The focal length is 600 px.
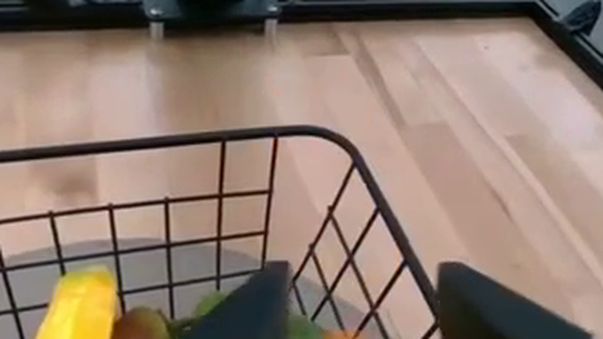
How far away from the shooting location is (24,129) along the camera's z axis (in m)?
0.448

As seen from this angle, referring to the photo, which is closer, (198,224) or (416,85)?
(198,224)

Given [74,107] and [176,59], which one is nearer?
[74,107]

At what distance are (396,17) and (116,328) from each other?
0.487m

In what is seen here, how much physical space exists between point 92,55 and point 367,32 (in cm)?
27.8

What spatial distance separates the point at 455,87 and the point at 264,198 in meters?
0.249

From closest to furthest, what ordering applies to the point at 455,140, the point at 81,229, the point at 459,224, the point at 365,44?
1. the point at 81,229
2. the point at 459,224
3. the point at 455,140
4. the point at 365,44

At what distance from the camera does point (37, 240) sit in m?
0.371

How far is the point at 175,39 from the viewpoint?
56.8 cm

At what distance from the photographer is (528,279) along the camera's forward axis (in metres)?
0.404

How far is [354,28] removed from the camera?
630 millimetres

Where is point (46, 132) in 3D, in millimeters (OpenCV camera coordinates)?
(-193, -28, 448)

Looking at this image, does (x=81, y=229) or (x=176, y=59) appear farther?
(x=176, y=59)

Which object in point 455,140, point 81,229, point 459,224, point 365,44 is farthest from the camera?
point 365,44

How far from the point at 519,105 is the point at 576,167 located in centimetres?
8.9

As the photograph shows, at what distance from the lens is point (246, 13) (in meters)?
0.574

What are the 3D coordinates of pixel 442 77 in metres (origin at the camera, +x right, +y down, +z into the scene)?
(0.139, -0.090, 0.580)

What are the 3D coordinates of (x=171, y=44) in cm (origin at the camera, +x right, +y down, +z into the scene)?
(-12.2, -11.7, 55.9)

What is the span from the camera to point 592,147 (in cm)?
52.8

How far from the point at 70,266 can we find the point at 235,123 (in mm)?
182

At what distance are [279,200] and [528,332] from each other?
35.7 centimetres

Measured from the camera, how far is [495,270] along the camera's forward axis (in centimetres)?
40.6

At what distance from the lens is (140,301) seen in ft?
1.138
